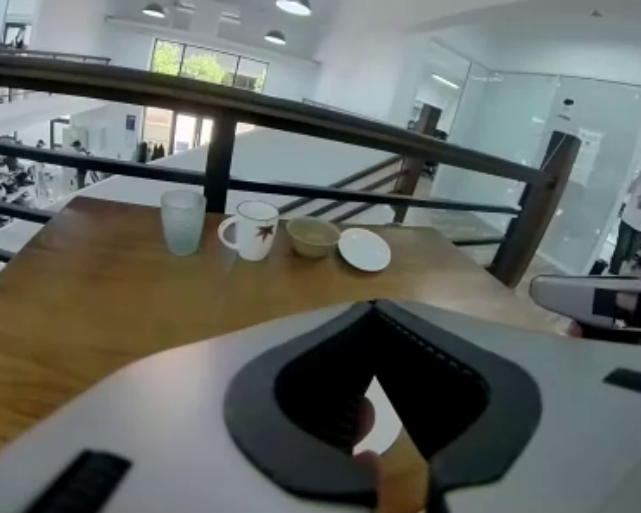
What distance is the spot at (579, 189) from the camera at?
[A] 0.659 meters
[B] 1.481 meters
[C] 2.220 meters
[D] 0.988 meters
C
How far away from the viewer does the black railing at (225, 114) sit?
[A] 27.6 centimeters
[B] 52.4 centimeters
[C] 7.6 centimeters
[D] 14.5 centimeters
B
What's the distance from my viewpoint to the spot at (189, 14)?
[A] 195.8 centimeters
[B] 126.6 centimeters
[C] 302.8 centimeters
C
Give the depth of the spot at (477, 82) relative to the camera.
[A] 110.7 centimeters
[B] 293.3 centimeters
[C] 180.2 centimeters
B
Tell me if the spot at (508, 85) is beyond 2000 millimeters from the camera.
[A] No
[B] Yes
B
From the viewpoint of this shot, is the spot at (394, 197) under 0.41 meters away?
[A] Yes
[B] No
B
